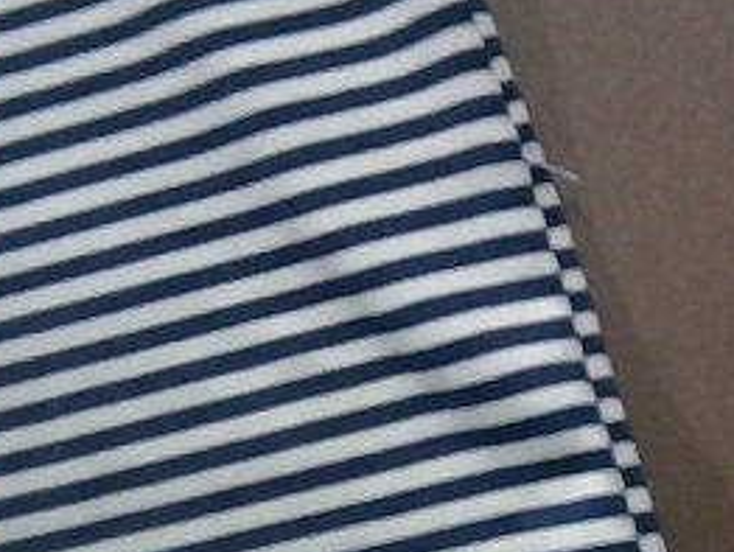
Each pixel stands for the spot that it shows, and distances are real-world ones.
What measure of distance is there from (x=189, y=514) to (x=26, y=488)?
2.5cm

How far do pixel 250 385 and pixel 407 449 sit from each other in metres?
0.024

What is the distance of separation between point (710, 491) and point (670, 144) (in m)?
0.048

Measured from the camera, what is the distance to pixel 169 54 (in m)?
0.194

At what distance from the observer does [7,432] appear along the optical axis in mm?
194

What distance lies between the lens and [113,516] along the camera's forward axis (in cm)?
18.9

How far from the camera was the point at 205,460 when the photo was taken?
187 mm

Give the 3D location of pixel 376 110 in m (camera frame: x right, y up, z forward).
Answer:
(0.002, 0.023, 0.185)

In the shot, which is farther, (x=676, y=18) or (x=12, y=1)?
(x=12, y=1)

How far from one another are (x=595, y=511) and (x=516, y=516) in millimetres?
11

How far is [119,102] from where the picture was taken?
0.640 feet

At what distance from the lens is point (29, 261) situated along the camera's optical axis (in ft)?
0.641

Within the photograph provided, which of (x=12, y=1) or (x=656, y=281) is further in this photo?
(x=12, y=1)

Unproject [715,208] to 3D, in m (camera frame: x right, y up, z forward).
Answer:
(0.048, 0.009, 0.175)

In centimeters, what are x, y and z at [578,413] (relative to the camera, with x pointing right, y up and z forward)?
(2.9, -1.9, 17.4)

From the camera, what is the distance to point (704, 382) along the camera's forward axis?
174mm

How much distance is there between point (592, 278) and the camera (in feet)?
0.585

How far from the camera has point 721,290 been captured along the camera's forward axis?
0.174 metres

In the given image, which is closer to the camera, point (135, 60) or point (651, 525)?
point (651, 525)

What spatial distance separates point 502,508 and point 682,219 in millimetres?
47

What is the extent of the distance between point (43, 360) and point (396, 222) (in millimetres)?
56
